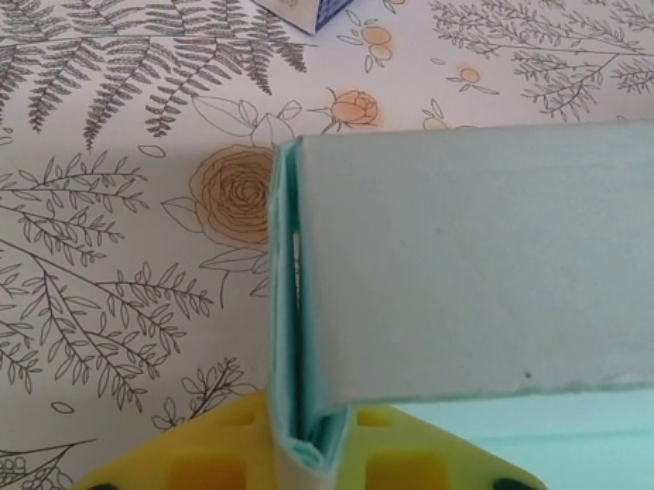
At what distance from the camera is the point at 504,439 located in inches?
5.83

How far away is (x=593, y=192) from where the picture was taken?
6.6cm

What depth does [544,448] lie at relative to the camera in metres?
0.149

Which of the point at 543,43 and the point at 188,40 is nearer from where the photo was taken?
the point at 188,40

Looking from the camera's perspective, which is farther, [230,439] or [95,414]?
[95,414]

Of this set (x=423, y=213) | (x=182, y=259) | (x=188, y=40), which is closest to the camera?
(x=423, y=213)

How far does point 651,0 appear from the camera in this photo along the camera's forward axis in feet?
0.963

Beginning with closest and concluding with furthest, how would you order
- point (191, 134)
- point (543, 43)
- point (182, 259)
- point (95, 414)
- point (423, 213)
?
1. point (423, 213)
2. point (95, 414)
3. point (182, 259)
4. point (191, 134)
5. point (543, 43)

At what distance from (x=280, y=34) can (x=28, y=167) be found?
11.0cm

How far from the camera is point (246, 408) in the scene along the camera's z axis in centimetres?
8.4

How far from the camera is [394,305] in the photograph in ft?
0.186

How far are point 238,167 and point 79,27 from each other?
0.279ft

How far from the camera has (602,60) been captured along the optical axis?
258mm

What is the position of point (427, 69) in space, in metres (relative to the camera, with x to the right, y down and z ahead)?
(0.042, -0.073, 0.229)

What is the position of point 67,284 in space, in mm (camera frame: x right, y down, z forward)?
(-74, 11, 152)

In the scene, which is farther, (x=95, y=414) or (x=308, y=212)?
(x=95, y=414)

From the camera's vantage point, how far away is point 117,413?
0.140 m

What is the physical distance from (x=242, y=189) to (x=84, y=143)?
2.14 inches

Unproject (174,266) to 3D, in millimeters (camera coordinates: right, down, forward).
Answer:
(-46, 6, 162)

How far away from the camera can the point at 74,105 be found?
181 mm

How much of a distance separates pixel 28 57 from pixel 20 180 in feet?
0.174

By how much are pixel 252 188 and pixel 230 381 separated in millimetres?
64

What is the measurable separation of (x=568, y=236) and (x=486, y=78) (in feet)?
0.624
